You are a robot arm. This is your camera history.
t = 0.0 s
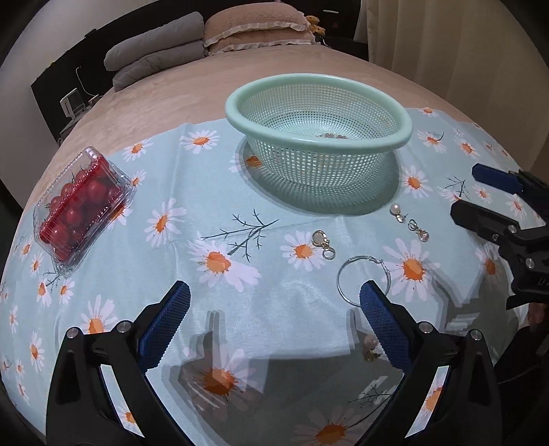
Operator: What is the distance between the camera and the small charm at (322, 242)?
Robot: 18.5 cm
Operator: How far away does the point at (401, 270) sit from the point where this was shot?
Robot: 16.0 cm
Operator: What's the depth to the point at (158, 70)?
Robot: 85.2 cm
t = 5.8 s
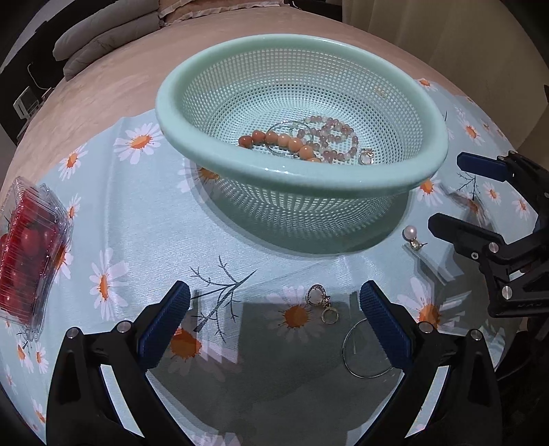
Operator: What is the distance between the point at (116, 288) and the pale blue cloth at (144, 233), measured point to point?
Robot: 4.8 cm
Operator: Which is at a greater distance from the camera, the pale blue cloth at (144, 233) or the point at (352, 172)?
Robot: the pale blue cloth at (144, 233)
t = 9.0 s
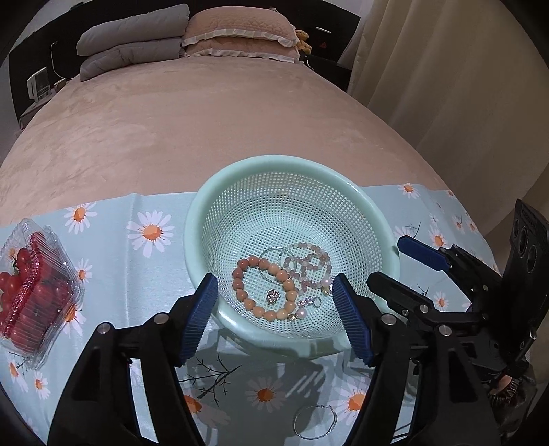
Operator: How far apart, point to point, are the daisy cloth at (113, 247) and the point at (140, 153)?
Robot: 18.0 cm
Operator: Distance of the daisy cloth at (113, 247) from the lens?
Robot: 19.5 cm
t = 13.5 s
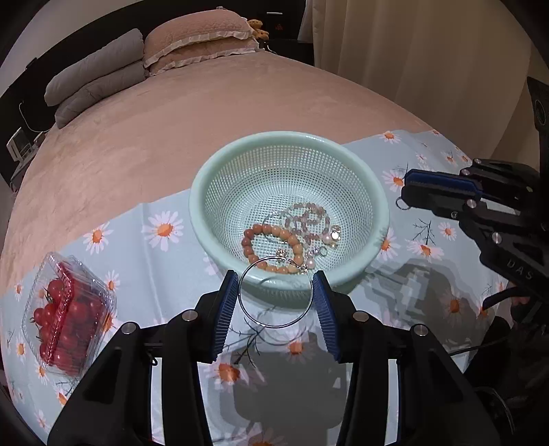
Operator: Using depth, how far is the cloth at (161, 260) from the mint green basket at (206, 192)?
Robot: 10.5 cm
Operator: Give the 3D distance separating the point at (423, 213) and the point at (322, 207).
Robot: 18.6 cm
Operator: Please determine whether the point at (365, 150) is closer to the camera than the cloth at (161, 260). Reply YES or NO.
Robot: NO
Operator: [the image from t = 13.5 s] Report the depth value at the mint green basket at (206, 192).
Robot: 21.8 cm
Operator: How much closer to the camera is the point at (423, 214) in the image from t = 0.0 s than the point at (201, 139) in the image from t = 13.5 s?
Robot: 18.5 cm
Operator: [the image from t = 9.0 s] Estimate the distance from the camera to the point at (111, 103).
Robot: 39.5 cm
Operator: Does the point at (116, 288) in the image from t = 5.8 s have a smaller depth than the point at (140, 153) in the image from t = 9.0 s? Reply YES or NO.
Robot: YES
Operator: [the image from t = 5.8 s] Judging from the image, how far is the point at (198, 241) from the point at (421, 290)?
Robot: 17.1 cm
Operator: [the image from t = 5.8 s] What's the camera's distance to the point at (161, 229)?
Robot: 14.3 cm
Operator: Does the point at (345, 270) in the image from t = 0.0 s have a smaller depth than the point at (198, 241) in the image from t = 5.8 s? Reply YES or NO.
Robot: NO
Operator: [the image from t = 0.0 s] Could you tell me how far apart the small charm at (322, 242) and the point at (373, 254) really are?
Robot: 4.8 cm
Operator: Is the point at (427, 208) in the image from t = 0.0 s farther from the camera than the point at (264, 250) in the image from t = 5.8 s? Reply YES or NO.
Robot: YES
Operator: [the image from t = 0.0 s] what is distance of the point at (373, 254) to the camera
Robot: 17.3 cm
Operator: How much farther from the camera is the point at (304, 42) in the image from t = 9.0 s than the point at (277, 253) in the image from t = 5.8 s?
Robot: 101.5 cm
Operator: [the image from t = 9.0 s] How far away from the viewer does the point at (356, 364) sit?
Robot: 18.9 cm
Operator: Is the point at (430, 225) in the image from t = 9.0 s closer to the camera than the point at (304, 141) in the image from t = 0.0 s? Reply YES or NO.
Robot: NO
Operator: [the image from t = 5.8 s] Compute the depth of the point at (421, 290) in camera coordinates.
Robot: 12.8 cm
